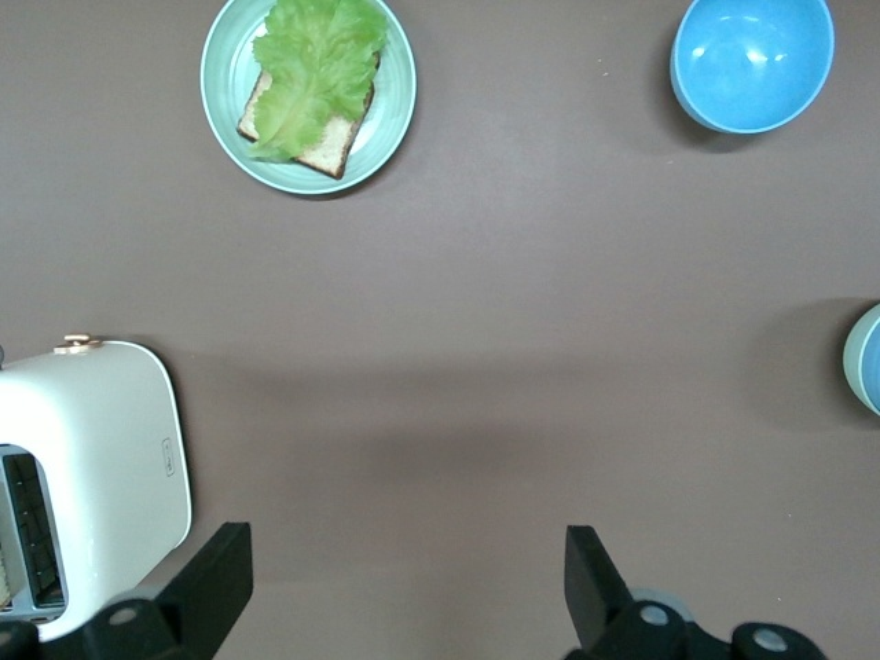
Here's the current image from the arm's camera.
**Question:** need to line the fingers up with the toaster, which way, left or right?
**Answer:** Left

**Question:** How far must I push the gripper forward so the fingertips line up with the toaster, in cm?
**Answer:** 24.8 centimetres

